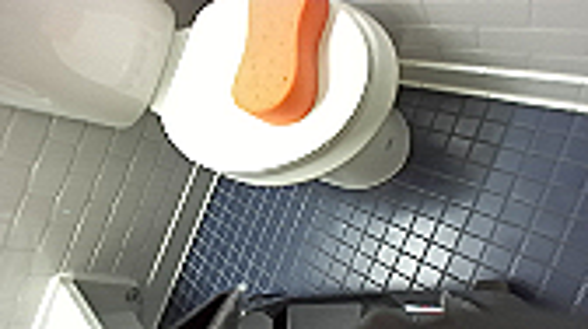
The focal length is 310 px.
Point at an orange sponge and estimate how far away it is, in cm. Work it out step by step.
Position in the image: (281, 54)
Opposite edges: (243, 55), (316, 65)
Span in the image = √((316 − 243)² + (65 − 55)²) = 74 px
Actual span ≈ 11.1 cm
Distance from the camera = focal length × actual span ÷ span in the image = 310 × 11.1 ÷ 74 = 46.5 cm
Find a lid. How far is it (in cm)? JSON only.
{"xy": [229, 124], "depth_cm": 55.7}
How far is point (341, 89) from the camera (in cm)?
43.5
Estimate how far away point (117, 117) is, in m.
0.77
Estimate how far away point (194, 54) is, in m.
0.66
